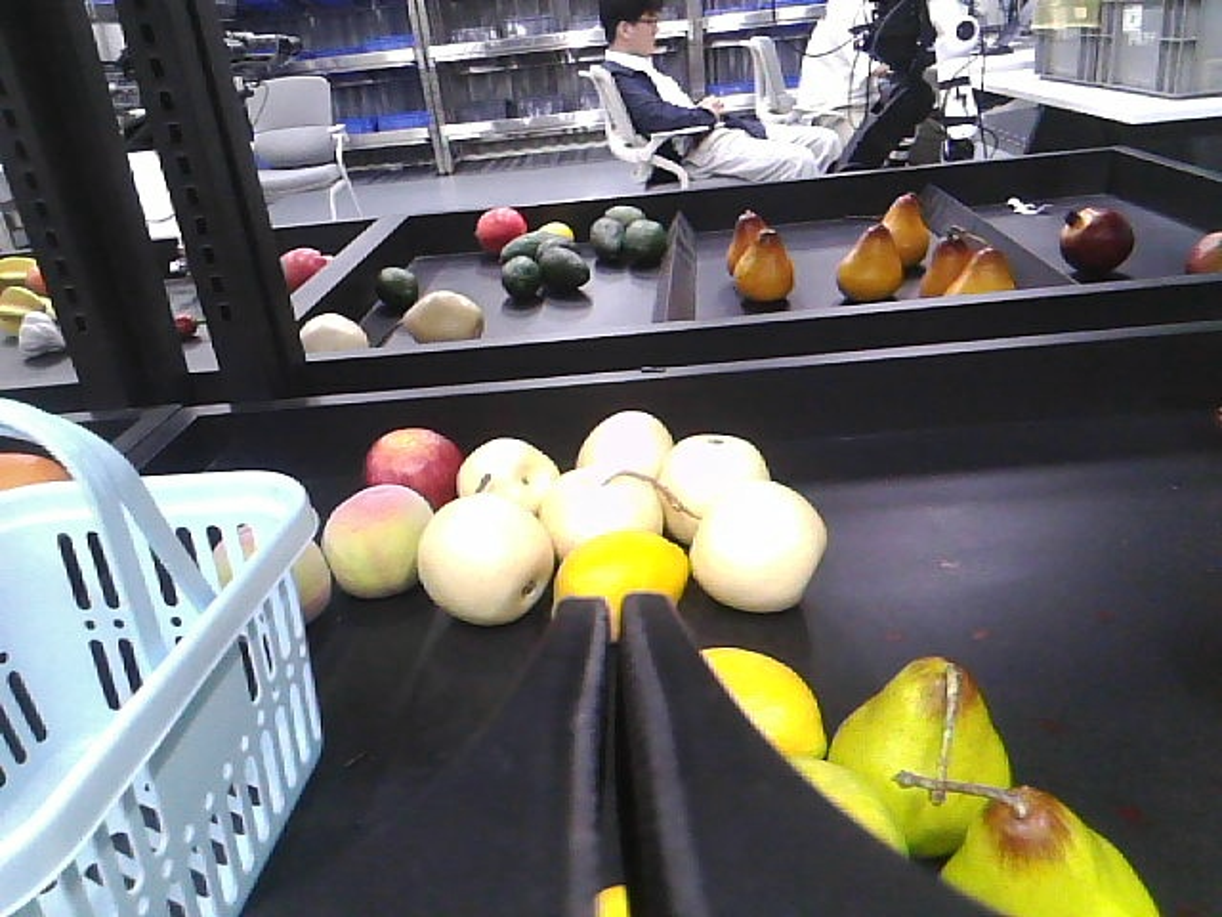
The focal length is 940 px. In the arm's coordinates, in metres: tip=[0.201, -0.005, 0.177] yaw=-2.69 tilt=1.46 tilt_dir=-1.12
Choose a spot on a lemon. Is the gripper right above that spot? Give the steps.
Lemon: pixel (615, 566)
Where the gripper would land: below the picture
Gap right in the picture ≈ -0.001 m
Gap up in the picture ≈ 0.362 m
Picture right, in the arm's axes = (cos(yaw), sin(yaw)) = (cos(-2.69), sin(-2.69)) = (-0.900, -0.436)
Picture up, in the arm's axes = (-sin(yaw), cos(yaw)) = (0.436, -0.900)
Move = gap right · picture right + gap up · picture up = -0.001 · (-0.900, -0.436) + 0.362 · (0.436, -0.900) = (0.159, -0.325) m
Goal = tip + move = (0.201, -0.005) + (0.159, -0.325) = (0.360, -0.330) m
Length of the move = √(0.159² + (-0.325)²) = 0.362 m
Lined up (within 0.02 m)? 0.362 ≥ 0.02, so no
